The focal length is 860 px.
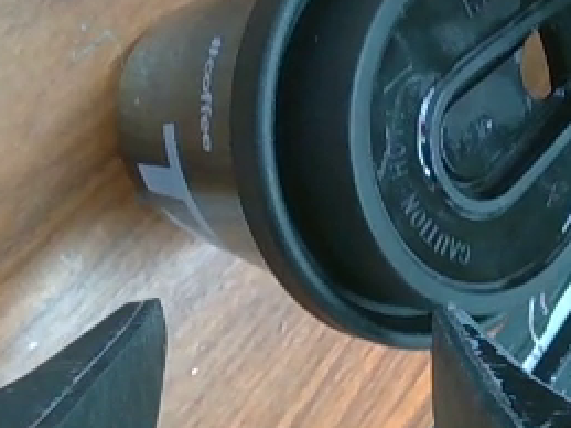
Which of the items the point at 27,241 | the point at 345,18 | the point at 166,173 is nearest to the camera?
the point at 345,18

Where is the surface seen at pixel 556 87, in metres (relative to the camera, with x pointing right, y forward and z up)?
(0.055, 0.170, 0.026)

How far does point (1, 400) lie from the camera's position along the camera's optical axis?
0.103m

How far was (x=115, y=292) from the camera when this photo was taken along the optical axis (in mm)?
239

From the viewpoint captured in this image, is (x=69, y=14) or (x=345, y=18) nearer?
(x=345, y=18)

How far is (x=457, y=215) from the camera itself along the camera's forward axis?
0.504 feet

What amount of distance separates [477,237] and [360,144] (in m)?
0.034

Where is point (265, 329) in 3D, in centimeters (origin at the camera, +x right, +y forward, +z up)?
(-0.6, 26.7, -3.5)

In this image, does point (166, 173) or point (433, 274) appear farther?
point (166, 173)

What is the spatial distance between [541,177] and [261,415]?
137mm

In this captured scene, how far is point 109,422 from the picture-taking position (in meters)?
0.113

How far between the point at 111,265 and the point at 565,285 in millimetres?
197

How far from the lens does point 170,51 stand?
0.635 ft

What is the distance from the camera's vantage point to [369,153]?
5.45 inches

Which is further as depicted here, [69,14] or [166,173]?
[69,14]

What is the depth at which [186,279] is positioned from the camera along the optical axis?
0.250 m

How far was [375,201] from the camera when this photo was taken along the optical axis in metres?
0.140

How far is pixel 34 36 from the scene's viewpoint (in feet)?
0.726

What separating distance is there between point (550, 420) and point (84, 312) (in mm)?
163

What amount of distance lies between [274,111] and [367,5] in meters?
0.023

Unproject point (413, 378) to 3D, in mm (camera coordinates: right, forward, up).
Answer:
(45, 302, -58)

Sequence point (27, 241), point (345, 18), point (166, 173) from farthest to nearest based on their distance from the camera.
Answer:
point (27, 241) → point (166, 173) → point (345, 18)

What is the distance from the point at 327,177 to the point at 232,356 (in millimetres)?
131
